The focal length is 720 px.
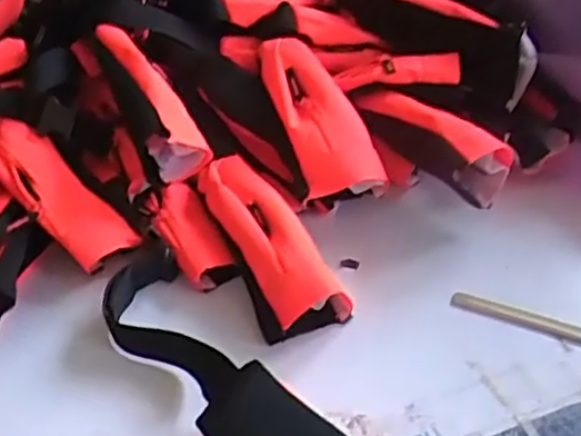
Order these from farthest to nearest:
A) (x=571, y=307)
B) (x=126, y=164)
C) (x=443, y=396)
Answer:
(x=126, y=164) → (x=571, y=307) → (x=443, y=396)

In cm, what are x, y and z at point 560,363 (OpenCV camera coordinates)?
(24.4, 13.1, 65.8)

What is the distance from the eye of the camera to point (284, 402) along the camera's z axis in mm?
584

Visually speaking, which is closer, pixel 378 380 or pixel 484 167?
pixel 378 380

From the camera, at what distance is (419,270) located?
0.754 meters

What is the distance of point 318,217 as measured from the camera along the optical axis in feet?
2.607

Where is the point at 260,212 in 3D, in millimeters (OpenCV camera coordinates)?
(-30, -5, 729)

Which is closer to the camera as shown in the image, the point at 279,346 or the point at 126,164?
the point at 279,346

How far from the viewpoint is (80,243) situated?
72.4cm

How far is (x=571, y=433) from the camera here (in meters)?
0.601

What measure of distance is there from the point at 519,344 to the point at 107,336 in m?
0.388

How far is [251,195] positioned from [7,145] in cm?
26.5

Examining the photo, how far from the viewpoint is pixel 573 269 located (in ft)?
2.472

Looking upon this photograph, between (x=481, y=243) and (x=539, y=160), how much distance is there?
143mm

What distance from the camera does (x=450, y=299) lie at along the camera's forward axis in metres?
0.720

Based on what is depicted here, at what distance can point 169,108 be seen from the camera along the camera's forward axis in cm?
73.2

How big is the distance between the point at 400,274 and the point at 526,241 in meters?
0.147

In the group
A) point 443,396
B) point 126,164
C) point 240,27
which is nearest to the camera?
point 443,396

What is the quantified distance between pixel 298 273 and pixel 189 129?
0.193 meters

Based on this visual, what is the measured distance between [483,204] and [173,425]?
0.396 metres

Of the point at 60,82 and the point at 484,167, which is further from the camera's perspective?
the point at 60,82

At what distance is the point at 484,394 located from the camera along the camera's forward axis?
0.638 m

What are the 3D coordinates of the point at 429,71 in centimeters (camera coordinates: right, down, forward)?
(16.3, -17.2, 85.1)
